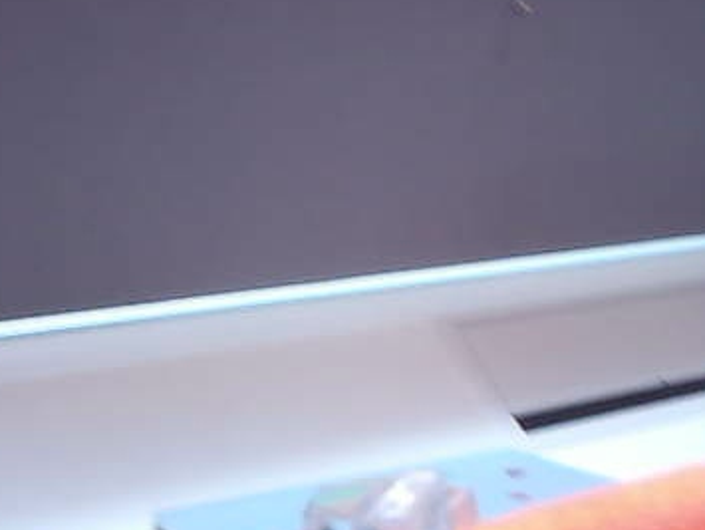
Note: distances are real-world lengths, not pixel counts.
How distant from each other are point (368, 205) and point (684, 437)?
0.801ft

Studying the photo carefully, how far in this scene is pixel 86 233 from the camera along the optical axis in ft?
1.601

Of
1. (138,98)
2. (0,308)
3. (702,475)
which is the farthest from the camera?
(0,308)

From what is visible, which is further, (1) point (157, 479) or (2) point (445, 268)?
(2) point (445, 268)

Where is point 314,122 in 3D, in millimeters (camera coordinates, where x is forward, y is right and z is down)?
(494, -21, -79)

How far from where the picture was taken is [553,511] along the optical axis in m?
0.199

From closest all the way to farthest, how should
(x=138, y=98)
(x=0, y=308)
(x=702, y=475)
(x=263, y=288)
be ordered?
(x=702, y=475)
(x=138, y=98)
(x=0, y=308)
(x=263, y=288)

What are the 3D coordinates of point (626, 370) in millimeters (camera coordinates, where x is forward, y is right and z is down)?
(595, 183, 71)

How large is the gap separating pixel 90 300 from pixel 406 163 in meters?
0.195

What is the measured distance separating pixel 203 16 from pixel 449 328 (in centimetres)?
26.8

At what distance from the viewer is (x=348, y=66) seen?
478mm

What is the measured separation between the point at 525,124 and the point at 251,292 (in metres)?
0.199

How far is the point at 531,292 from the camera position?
64.3cm

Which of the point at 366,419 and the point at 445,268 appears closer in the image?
the point at 366,419

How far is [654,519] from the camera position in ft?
0.657

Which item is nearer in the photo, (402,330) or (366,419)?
(366,419)

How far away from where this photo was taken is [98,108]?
0.443 metres

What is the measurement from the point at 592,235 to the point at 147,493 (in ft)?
1.163

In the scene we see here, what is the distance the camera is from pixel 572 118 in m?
0.563

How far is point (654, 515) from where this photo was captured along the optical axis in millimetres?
201

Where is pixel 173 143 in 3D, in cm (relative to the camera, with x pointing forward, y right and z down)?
(47.1, -9.2, -6.3)

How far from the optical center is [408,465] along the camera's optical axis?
50.3cm

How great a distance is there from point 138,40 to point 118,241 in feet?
0.391
